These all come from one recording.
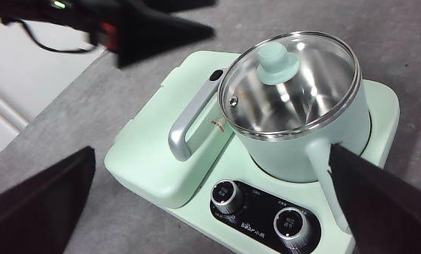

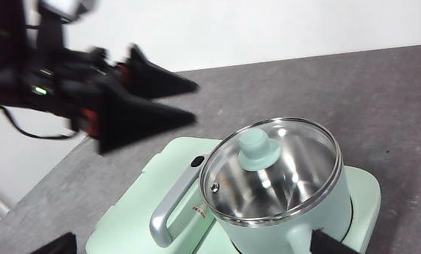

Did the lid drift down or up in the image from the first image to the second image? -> Down
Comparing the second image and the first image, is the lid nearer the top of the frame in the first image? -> Yes
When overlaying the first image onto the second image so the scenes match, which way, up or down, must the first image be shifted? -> Down
